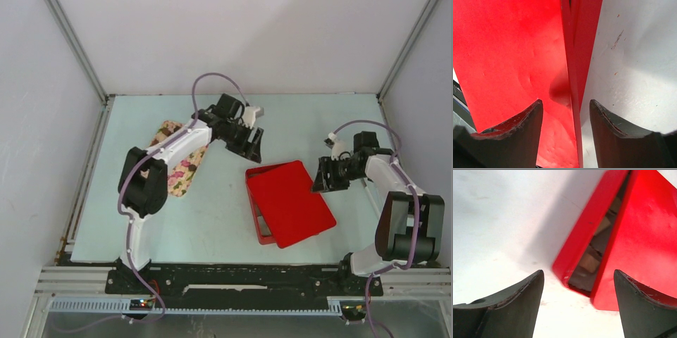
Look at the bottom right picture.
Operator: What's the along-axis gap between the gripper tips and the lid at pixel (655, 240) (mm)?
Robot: 80 millimeters forward.
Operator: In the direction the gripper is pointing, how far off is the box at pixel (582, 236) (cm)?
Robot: Looks like 6.2 centimeters.
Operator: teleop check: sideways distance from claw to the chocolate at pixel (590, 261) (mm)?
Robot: 17 millimeters right, approximately.
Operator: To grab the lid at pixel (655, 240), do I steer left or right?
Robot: Right, I think.
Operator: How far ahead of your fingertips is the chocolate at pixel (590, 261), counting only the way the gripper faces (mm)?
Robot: Close to 64 millimeters.
